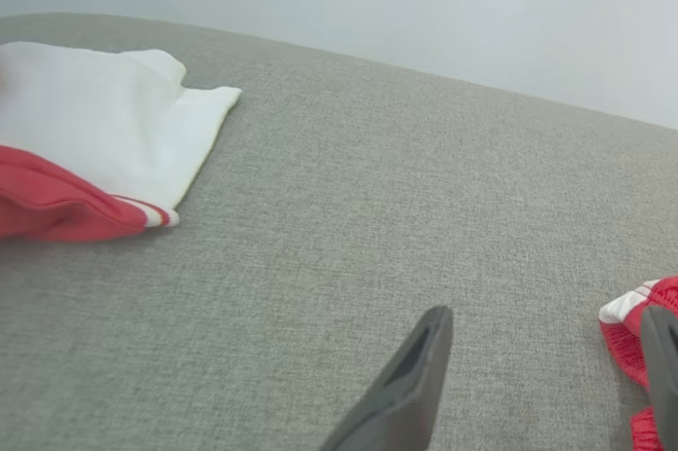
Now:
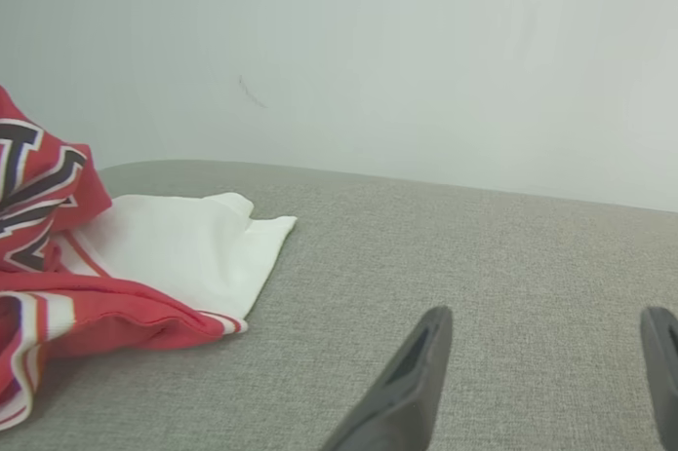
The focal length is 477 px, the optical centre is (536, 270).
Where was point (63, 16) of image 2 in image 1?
out of view
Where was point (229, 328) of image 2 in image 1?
[154, 220]
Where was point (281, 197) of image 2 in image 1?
[222, 65]
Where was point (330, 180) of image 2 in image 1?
[285, 52]
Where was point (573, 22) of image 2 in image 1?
out of view
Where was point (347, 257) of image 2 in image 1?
[308, 144]
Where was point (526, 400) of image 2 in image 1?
[528, 328]
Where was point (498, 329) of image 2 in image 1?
[493, 243]
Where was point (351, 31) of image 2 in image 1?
out of view
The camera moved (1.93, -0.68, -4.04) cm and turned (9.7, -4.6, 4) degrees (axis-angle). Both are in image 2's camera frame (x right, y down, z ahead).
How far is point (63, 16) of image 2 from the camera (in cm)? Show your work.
In image 1: out of view, so can't triangulate
Depth ≈ 47.9 cm
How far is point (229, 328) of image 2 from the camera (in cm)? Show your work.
In image 1: (154, 220)
Lens distortion: too large to triangulate
Depth ≈ 22.1 cm
